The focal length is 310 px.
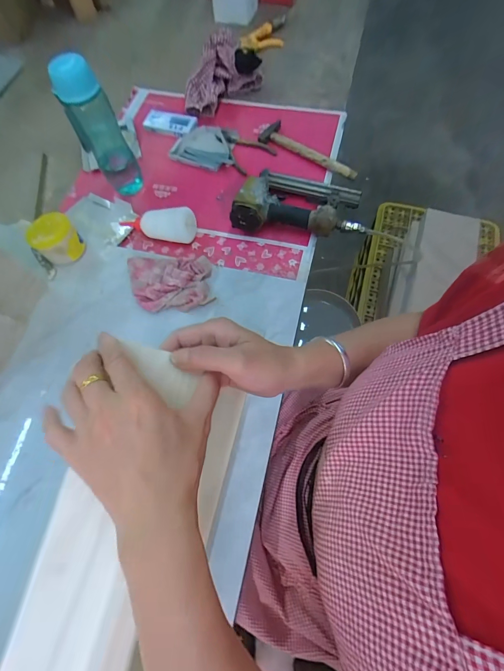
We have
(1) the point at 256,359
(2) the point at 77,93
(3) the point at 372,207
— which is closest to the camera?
(1) the point at 256,359

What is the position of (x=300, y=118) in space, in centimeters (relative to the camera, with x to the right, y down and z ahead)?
(12.4, -54.9, 78.1)

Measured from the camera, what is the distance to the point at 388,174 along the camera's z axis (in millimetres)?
1610

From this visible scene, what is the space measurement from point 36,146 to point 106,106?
355mm

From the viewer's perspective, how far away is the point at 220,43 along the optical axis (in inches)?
31.24

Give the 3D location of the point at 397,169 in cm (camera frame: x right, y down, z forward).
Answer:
(75.8, -86.6, 161.5)

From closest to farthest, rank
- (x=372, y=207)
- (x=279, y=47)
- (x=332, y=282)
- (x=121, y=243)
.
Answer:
(x=121, y=243) < (x=279, y=47) < (x=332, y=282) < (x=372, y=207)

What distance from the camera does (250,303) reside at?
54.8 cm

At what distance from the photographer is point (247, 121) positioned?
76.1 centimetres

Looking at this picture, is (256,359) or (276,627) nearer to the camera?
(256,359)

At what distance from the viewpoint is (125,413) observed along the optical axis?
21.6 cm

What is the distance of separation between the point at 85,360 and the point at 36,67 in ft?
3.647

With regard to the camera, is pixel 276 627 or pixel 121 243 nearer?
pixel 276 627

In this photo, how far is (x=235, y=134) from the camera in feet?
2.381

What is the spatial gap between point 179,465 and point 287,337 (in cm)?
34.5

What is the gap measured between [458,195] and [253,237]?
5.594 feet

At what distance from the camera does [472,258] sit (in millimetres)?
740

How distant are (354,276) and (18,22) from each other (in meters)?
1.367

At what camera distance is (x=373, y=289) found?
99.7cm

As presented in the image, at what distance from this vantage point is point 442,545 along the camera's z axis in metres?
0.178

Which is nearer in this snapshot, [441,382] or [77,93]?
[441,382]

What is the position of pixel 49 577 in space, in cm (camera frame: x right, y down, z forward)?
(-15.2, 18.1, 23.2)

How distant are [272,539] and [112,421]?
36.9cm
